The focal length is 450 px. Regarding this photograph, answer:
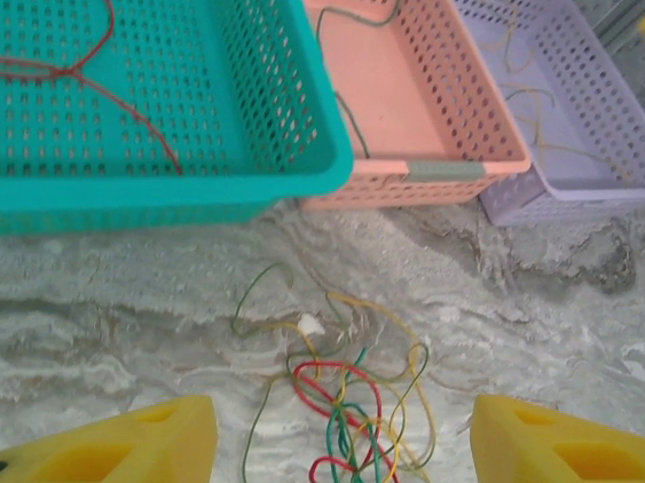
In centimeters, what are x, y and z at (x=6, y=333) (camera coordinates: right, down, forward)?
(-18.3, 5.3, 26.2)

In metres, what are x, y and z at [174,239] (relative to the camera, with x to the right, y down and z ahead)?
(-0.106, -0.001, 0.327)

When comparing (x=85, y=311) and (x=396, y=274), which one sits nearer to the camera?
(x=85, y=311)

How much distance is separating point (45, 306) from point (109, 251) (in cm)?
5.1

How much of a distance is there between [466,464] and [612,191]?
0.975 ft

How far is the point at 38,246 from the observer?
0.949 ft

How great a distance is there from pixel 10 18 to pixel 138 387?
0.30 m

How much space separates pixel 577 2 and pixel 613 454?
82.3 cm

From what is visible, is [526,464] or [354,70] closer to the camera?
[526,464]

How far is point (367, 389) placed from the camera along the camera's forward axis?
0.33m

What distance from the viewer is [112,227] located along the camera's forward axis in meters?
0.29

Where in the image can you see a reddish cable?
[136,118]

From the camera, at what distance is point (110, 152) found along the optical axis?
0.33 meters

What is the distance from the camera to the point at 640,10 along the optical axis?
0.69 metres

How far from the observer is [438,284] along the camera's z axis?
401mm

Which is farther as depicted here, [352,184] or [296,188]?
[352,184]

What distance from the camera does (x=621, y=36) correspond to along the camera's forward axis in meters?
0.73

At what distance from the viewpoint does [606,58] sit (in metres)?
0.57
